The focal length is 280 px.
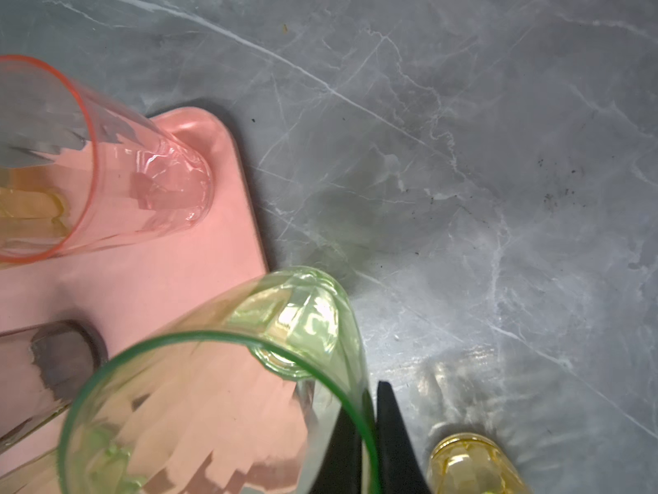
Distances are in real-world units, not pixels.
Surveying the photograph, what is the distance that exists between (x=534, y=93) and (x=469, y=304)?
0.137 meters

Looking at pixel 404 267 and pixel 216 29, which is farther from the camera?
pixel 216 29

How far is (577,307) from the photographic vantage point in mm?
167

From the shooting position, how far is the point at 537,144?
16.6 centimetres

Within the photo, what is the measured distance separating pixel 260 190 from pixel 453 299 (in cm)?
15.9

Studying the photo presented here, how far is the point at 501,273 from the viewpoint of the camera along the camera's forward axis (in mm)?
177

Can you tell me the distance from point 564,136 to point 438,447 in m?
0.217

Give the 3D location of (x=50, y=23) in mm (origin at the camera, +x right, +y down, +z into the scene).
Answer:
(-219, -166, 246)

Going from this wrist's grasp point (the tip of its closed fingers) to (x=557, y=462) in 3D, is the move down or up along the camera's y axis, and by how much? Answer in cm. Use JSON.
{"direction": "down", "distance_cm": 9.2}

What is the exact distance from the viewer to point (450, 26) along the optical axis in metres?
0.174

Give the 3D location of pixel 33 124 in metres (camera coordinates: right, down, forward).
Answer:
(-0.163, -0.064, 0.175)

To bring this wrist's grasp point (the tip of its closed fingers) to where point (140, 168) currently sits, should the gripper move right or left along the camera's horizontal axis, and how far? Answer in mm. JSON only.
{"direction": "left", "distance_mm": 107}

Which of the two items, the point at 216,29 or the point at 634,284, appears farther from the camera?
the point at 216,29

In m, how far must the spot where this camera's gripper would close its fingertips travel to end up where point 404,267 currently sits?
0.112

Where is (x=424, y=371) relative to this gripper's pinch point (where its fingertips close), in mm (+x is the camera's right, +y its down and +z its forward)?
(58, 35, 99)

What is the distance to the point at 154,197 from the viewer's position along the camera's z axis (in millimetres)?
166

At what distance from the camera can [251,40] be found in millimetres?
208

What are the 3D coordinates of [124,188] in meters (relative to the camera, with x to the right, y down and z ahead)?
(-0.096, -0.026, 0.144)

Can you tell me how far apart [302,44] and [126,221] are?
0.510 feet

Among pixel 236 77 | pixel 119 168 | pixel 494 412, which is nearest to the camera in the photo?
pixel 119 168

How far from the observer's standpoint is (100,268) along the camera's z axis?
0.820ft

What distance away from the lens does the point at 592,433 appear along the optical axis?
171mm

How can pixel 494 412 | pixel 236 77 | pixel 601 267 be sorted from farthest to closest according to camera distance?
pixel 236 77 → pixel 494 412 → pixel 601 267

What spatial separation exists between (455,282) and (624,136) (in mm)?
136

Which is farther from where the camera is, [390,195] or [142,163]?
[390,195]

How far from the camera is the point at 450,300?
187 millimetres

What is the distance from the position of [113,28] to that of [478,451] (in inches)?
15.41
